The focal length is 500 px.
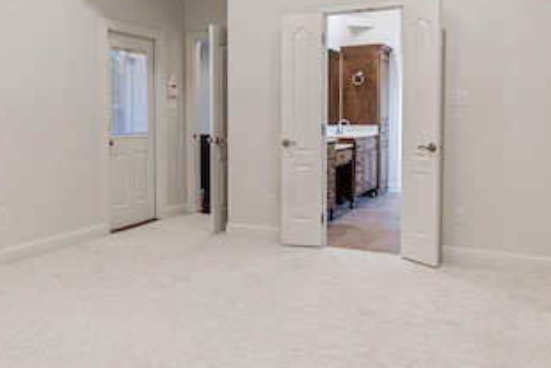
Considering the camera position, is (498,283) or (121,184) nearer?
(498,283)

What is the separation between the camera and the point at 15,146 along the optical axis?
401 centimetres

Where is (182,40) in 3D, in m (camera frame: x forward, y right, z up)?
(5.90, -1.13, 1.75)

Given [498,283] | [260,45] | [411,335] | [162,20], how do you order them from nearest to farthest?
[411,335] < [498,283] < [260,45] < [162,20]

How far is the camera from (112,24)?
15.9 feet

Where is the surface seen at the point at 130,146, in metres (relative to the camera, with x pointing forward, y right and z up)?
(5.34, -1.56, 0.42)

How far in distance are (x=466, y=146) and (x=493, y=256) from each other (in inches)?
34.0

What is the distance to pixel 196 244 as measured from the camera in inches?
183

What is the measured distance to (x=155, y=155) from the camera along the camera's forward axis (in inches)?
224

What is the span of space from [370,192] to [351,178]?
3.62 feet

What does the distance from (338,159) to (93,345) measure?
3.87 metres

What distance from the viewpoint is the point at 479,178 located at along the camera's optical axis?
156 inches

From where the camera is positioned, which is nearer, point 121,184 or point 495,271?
point 495,271

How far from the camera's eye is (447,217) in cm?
408

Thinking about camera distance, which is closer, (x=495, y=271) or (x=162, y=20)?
(x=495, y=271)

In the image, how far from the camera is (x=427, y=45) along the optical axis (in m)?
3.79

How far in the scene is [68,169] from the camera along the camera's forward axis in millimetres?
4525

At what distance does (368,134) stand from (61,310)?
17.1 feet

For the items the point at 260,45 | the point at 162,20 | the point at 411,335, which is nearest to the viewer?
the point at 411,335

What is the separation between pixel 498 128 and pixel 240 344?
8.36 ft

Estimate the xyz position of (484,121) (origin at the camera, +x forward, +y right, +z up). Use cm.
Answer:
(389, 160, 49)

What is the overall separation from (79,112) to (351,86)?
13.9 feet

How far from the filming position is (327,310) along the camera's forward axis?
3.12 metres
